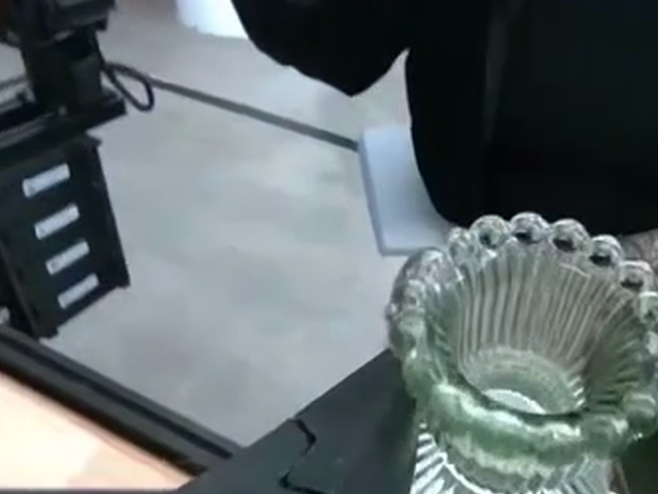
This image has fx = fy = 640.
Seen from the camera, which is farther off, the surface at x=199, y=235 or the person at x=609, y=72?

The surface at x=199, y=235.

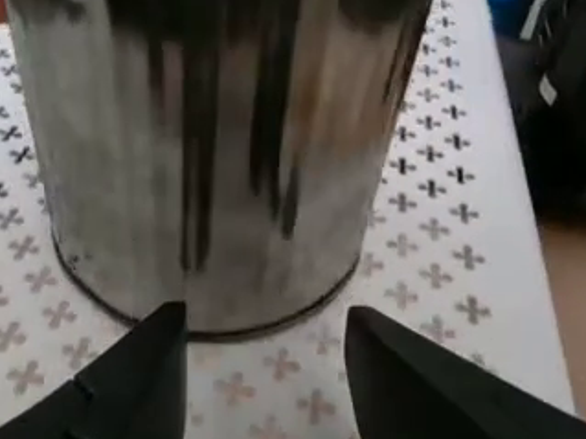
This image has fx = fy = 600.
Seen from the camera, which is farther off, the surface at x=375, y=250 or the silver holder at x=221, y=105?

The surface at x=375, y=250.

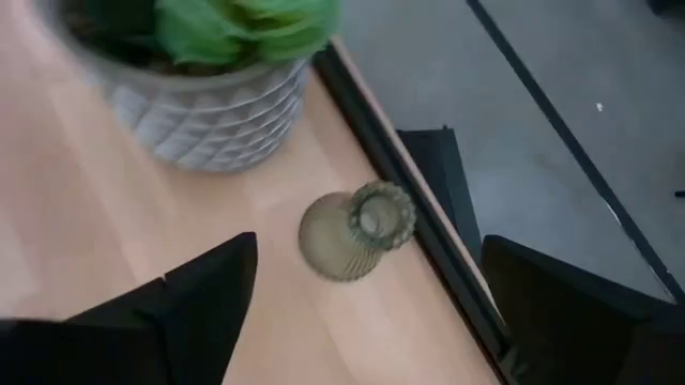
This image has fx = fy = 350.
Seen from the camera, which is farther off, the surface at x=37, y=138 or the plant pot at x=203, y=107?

The surface at x=37, y=138.

